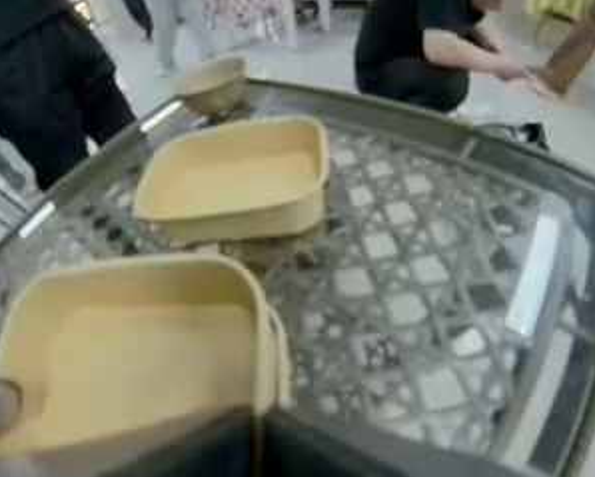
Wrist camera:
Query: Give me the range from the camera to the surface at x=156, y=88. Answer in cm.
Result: About 227.3 centimeters.
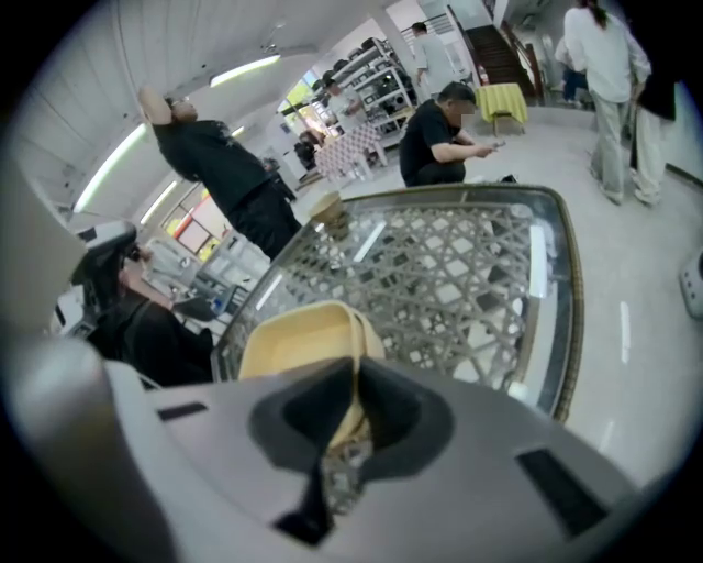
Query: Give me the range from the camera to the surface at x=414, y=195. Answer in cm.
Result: About 32.1 centimeters.
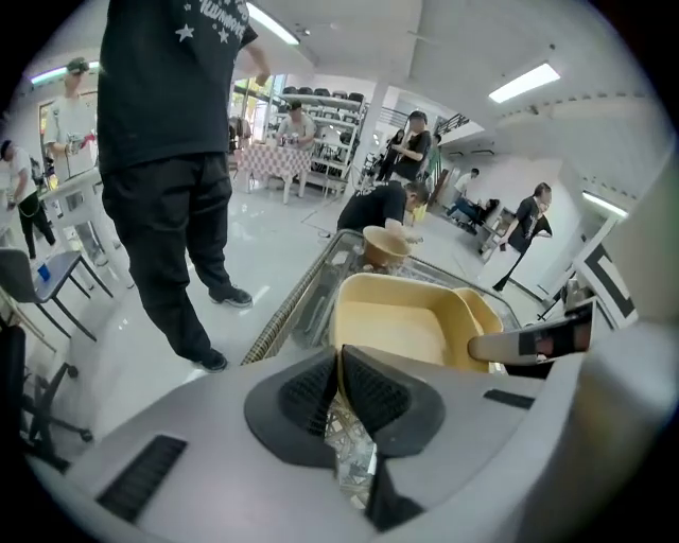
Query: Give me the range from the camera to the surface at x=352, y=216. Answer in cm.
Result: About 114.6 centimeters.
